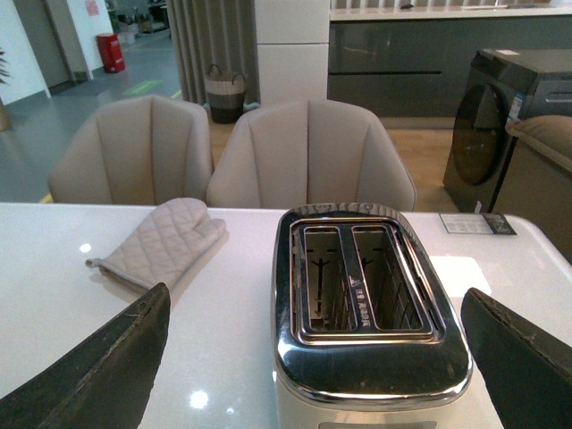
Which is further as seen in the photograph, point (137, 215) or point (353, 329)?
point (137, 215)

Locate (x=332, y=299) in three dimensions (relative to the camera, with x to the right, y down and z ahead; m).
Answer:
(0.059, 0.102, 0.446)

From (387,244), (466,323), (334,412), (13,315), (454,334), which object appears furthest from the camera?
(13,315)

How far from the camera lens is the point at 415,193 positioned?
33.22 inches

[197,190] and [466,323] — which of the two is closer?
[466,323]

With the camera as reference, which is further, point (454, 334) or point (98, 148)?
point (98, 148)

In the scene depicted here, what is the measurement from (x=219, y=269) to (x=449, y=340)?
43.6 centimetres

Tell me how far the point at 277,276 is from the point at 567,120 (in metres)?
1.558

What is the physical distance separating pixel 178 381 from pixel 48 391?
43.8 centimetres

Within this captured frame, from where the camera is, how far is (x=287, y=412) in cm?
27.1

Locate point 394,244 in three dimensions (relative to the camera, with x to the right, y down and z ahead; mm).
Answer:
(118, 28, 385)

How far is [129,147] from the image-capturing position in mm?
981

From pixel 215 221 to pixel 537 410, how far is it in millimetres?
678

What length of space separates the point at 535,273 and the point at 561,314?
0.093 metres

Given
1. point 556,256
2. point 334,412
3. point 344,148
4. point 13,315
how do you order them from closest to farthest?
point 334,412 < point 13,315 < point 556,256 < point 344,148

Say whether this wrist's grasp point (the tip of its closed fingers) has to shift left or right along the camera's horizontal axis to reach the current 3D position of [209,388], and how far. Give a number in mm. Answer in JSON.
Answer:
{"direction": "left", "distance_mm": 103}

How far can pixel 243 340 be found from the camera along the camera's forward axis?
0.503 meters

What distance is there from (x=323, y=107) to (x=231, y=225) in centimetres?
38.8

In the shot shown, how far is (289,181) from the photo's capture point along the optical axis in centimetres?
92.1

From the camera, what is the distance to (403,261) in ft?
1.185

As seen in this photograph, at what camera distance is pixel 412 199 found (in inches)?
32.88

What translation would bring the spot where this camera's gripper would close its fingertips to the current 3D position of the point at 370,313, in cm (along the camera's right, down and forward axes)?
(6.3, 5.7, 19.5)

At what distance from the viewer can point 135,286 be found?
556 mm

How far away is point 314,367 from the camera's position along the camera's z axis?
25.3cm

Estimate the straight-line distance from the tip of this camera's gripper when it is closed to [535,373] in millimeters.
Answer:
53

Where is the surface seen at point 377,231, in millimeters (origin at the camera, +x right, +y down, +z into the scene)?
(105, 15, 406)

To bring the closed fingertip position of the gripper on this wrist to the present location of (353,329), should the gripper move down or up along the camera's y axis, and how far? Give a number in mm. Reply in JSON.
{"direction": "down", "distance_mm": 69}
